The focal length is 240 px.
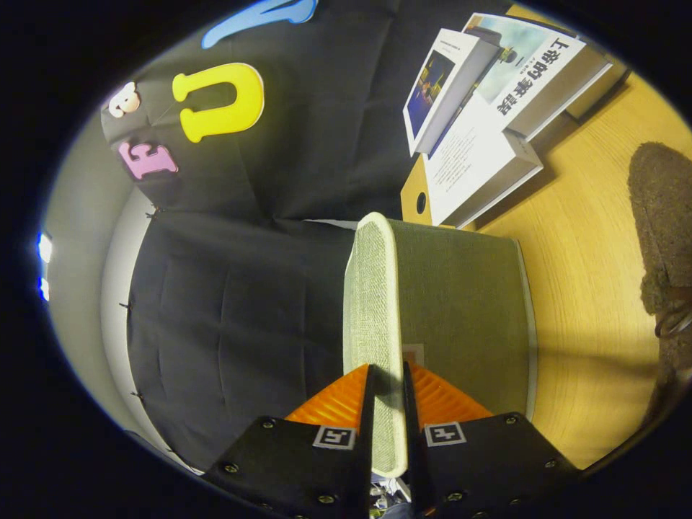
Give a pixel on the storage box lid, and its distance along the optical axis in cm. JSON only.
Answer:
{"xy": [453, 303], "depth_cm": 17.2}

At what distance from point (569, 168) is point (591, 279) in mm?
119

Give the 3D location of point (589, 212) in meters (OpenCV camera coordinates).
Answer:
(0.194, -0.050, 0.112)

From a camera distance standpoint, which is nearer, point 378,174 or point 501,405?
point 501,405

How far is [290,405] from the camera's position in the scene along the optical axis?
2.236 ft

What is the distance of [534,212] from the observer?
18.4cm

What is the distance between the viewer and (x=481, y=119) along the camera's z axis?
0.534 ft

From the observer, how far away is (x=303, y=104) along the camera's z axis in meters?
0.483

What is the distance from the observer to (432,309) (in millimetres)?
167

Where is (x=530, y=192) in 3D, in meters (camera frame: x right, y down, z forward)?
(0.193, -0.087, 0.187)

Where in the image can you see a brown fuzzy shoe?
[677,238]

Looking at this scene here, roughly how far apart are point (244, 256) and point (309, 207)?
364mm

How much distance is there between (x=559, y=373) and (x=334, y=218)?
100.2 cm

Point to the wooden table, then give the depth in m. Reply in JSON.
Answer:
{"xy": [583, 303], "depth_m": 0.115}

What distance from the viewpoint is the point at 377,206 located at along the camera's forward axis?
2.981 ft

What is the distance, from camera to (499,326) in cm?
16.9

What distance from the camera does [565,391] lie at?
0.104 meters

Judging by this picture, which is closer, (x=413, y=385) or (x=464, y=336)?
(x=413, y=385)

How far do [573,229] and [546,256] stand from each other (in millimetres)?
45

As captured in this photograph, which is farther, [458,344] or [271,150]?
[271,150]
